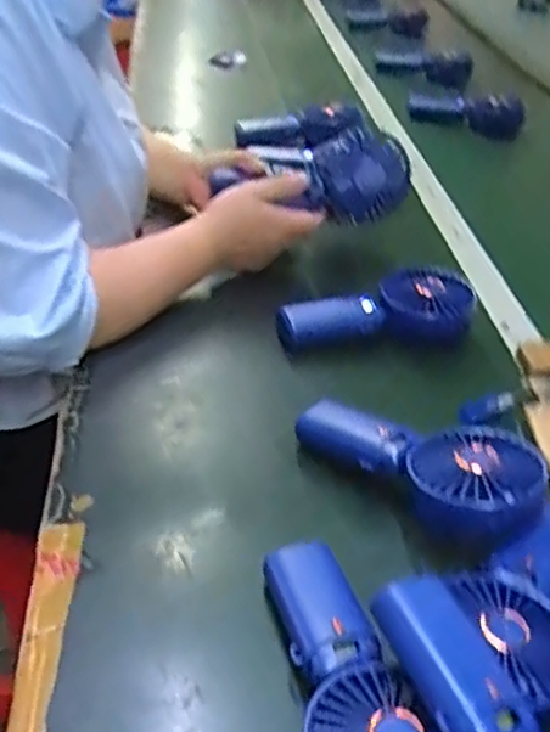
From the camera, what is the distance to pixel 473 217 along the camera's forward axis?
1.381m

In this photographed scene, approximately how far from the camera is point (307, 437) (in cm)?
57.3

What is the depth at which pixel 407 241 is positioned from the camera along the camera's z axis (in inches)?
34.25

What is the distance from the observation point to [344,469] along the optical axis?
56.8 centimetres

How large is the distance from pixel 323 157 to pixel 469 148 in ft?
2.091

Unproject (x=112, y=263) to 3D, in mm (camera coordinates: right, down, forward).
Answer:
(-140, -88, 669)

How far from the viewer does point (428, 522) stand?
516mm

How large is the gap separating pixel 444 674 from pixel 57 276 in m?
0.403

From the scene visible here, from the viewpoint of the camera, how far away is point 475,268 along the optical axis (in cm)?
91.3

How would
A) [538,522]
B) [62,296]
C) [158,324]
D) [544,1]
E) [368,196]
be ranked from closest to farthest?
[538,522] < [62,296] < [158,324] < [368,196] < [544,1]

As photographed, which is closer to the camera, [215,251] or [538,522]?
[538,522]

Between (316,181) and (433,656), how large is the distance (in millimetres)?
516

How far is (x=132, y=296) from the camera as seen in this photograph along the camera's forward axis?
69.1 cm

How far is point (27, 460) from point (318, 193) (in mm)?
399

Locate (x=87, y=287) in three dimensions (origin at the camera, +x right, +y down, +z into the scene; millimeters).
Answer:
(-147, -61, 606)

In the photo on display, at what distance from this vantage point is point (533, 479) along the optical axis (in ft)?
1.568

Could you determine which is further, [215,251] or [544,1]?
[544,1]

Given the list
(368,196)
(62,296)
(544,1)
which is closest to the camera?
(62,296)

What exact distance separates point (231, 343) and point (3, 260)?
21.9cm

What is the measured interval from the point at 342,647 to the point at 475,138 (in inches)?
43.38

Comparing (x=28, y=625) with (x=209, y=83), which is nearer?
(x=28, y=625)

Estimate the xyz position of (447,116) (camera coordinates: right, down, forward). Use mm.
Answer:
(284, -412, 1310)

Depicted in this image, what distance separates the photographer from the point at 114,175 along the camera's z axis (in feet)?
2.190
